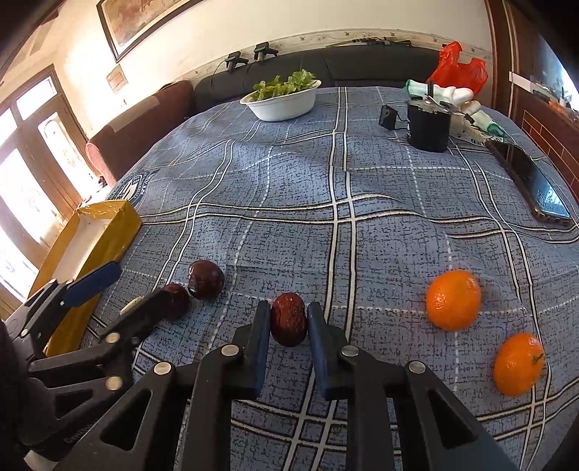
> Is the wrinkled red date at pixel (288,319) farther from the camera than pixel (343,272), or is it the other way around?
pixel (343,272)
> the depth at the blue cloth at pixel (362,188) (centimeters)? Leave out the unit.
16.0
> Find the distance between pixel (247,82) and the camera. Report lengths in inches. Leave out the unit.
42.8
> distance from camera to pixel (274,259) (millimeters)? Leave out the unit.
162
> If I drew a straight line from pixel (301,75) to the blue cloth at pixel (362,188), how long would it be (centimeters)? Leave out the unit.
32.5
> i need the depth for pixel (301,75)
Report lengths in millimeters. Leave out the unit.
323
